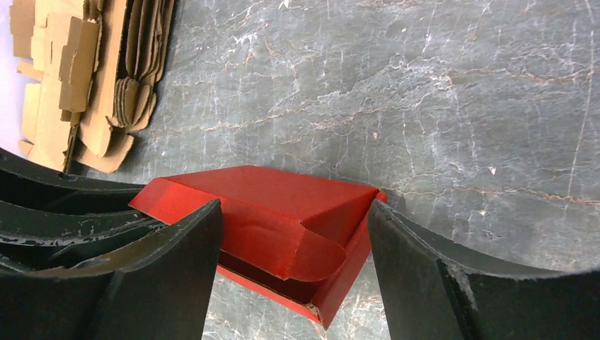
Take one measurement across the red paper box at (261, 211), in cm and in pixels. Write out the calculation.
Actual span ≈ 12.4 cm
Edge pixels: (189, 174), (362, 264)
Span in the image = sqrt((362 - 189)^2 + (264 - 174)^2) = 195 px
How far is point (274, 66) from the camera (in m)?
0.275
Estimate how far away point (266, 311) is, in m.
0.246
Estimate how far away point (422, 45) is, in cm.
19.9
